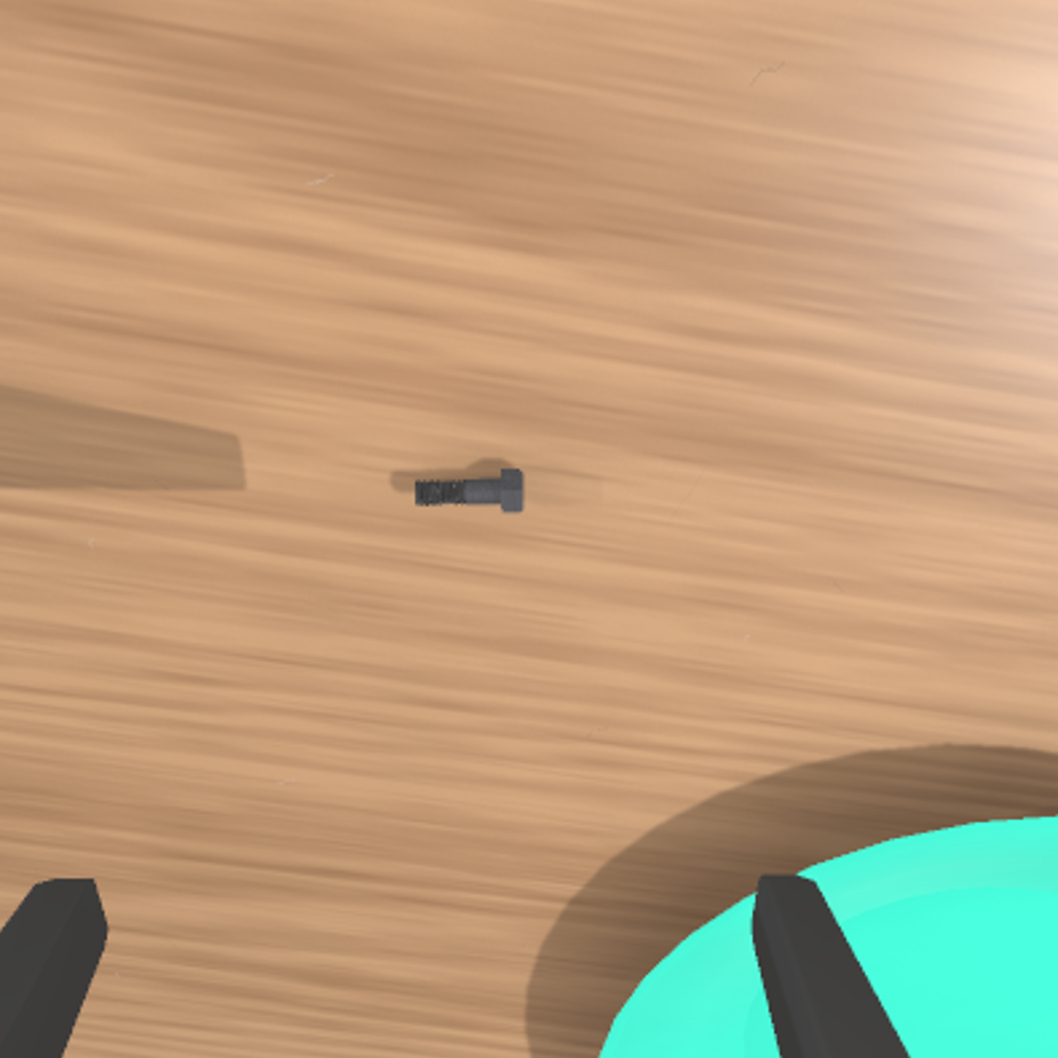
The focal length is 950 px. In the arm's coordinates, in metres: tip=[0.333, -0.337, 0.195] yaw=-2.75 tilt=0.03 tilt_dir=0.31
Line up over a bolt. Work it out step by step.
Bolt: at (475, 491)
Going straight down, the gripper lands at: (480, 504)
Error right in the picture ≈ 0.000 m
Error up in the picture ≈ 0.008 m
Picture right, in the arm's axes = (cos(yaw), sin(yaw)) = (cos(-2.75), sin(-2.75)) = (-0.924, -0.382)
Picture up, in the arm's axes = (-sin(yaw), cos(yaw)) = (0.382, -0.924)
Move = error right * picture right + error up * picture up = 0.000 * (-0.924, -0.382) + 0.008 * (0.382, -0.924) = (0.003, -0.007) m
Target = tip + move = (0.333, -0.337) + (0.003, -0.007) = (0.336, -0.344) m
Length of the move = sqrt(0.003^2 + (-0.007)^2) = 0.008 m
Already lined up (within 0.02 m)? 0.008 < 0.02, so yes
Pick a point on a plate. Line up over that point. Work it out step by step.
Plate: at (1035, 1027)
Going straight down, the gripper lands at: (480, 504)
Error right in the picture ≈ 0.169 m
Error up in the picture ≈ -0.178 m
Picture right, in the arm's axes = (cos(yaw), sin(yaw)) = (cos(-2.75), sin(-2.75)) = (-0.924, -0.382)
Picture up, in the arm's axes = (-sin(yaw), cos(yaw)) = (0.382, -0.924)
Move = error right * picture right + error up * picture up = 0.169 * (-0.924, -0.382) + (-0.178) * (0.382, -0.924) = (-0.224, 0.100) m
Target = tip + move = (0.333, -0.337) + (-0.224, 0.100) = (0.109, -0.237) m
Length of the move = sqrt((-0.224)^2 + 0.100^2) = 0.245 m
Already lined up (within 0.02 m)? 0.245 >= 0.02, so no
